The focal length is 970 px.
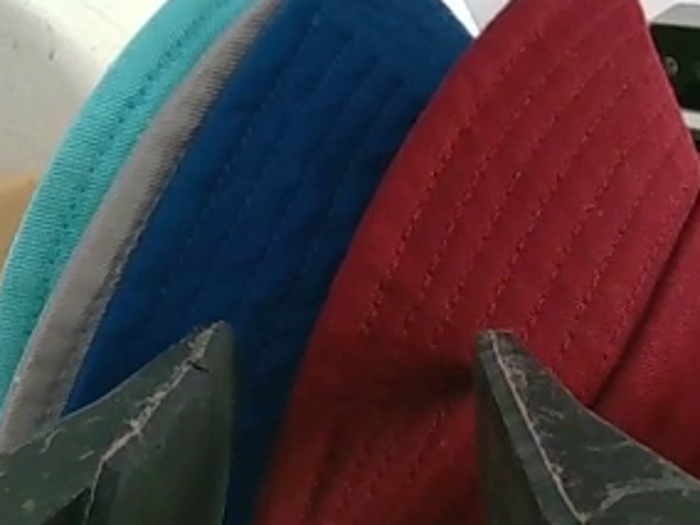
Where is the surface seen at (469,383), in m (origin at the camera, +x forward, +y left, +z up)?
(0.156, -0.019, -0.019)

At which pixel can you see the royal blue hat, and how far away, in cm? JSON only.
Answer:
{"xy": [284, 183], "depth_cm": 16.2}

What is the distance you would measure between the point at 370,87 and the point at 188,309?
0.179 feet

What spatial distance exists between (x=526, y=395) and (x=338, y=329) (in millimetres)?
39

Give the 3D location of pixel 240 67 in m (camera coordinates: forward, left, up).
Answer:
(0.163, 0.018, 0.033)

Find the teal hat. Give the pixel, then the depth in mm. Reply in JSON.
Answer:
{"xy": [186, 11], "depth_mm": 173}

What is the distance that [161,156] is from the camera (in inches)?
6.03

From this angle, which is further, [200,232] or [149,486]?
[200,232]

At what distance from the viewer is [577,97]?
0.555 ft

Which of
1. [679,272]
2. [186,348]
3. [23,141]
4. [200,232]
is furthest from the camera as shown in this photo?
[23,141]

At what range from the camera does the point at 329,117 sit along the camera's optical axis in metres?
0.169

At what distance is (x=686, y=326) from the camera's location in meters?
0.177

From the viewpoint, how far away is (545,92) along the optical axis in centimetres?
16.5

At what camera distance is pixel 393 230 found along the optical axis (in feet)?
0.482

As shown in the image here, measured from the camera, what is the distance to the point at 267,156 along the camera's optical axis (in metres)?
0.161

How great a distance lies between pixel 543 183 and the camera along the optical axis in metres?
0.163

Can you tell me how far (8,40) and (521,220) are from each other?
0.210 meters

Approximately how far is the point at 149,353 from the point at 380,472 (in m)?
0.040

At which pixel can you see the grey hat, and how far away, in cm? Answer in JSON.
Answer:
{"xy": [119, 232], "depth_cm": 14.8}

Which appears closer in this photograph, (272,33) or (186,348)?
(186,348)
